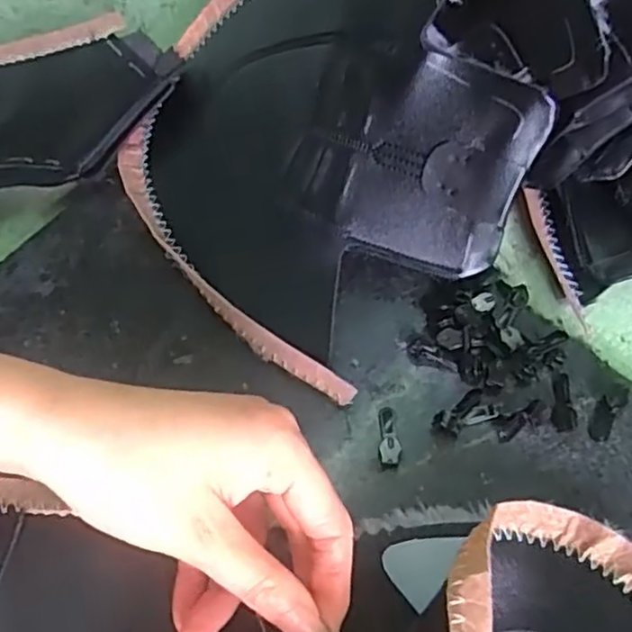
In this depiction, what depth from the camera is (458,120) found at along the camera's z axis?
303mm

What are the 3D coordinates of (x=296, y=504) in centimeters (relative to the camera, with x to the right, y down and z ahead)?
(-0.7, 6.8, 24.3)

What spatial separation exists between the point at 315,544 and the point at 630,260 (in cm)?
22.2

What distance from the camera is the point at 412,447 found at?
0.313m

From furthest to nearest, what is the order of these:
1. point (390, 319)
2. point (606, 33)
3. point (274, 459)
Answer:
point (390, 319) → point (606, 33) → point (274, 459)

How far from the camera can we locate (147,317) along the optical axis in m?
0.348

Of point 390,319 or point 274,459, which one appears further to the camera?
point 390,319

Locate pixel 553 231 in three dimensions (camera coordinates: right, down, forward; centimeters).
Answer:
(13.1, -4.7, 37.5)

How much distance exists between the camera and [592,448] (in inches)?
12.21

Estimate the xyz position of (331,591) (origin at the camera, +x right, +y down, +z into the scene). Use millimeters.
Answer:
(6, 99, 245)

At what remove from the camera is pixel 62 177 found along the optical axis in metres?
0.382

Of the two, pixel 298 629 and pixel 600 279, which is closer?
pixel 298 629

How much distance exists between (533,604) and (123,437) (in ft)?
0.576

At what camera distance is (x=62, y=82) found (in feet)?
1.327

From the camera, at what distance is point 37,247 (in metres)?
0.368

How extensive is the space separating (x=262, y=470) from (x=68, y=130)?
0.251 m

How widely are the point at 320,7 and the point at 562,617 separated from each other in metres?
0.299

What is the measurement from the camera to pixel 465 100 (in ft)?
0.986

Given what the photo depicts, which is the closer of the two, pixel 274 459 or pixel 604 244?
pixel 274 459

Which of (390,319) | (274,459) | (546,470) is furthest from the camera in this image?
(390,319)

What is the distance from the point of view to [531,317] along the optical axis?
1.117 feet

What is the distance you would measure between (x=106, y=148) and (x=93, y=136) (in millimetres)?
12
